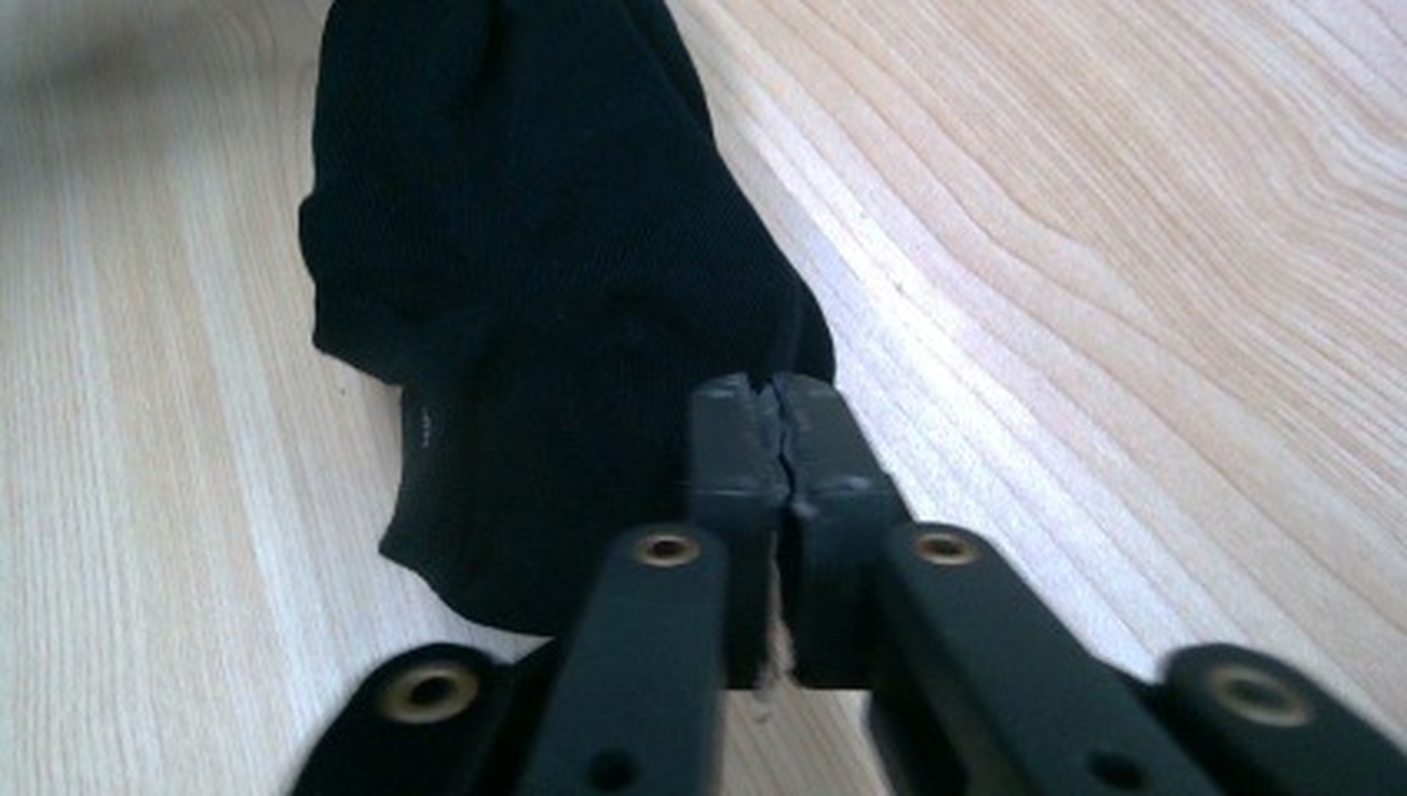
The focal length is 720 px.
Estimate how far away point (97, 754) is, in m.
0.136
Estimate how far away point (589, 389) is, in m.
0.113
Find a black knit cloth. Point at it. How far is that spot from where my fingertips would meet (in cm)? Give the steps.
Where the fingertips would meet: at (759, 439), depth ≈ 11.2 cm
Black knit cloth: at (555, 276), depth ≈ 12.9 cm
Forward = object depth − fingertip depth = 12.9 − 11.2 = 1.7 cm
Right of the fingertips ≈ -3.5 cm
Down from the fingertips ≈ -2.8 cm
Straight-line distance = √(forward² + right² + down²) = √(1.7² + (-3.5)² + (-2.8)²) = 4.8 cm
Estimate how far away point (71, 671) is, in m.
0.144
